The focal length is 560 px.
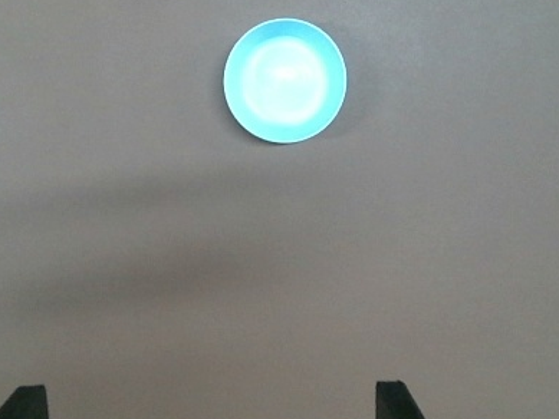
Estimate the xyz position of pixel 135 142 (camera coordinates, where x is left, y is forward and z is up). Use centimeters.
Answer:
(15.7, 59.6, 7.3)

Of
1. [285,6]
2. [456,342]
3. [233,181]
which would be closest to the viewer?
[285,6]

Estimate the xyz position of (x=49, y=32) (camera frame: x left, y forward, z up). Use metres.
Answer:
(0.244, 0.570, 0.189)

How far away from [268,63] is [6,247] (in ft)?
1.182

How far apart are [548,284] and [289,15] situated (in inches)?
16.16

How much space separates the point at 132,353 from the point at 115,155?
9.18 inches

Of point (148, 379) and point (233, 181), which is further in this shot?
point (148, 379)

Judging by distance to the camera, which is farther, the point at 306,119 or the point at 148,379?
the point at 148,379

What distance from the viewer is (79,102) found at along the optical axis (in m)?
0.586

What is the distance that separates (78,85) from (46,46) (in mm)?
52

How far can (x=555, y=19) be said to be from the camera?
1.889 feet

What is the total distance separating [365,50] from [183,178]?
0.237 m

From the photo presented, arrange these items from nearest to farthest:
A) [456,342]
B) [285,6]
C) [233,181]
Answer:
[285,6] → [233,181] → [456,342]

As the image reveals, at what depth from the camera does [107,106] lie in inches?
23.11

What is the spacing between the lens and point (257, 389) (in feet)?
2.158

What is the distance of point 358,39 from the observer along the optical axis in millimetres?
578

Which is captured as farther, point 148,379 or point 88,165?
point 148,379

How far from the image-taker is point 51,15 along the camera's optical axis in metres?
0.566

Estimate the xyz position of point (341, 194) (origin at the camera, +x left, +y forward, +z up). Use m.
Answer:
(-0.066, 0.612, 0.017)

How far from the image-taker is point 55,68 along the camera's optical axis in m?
0.578

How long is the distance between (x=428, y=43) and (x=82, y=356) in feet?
1.717

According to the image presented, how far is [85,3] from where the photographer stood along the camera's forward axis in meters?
0.564

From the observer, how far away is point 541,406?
666mm
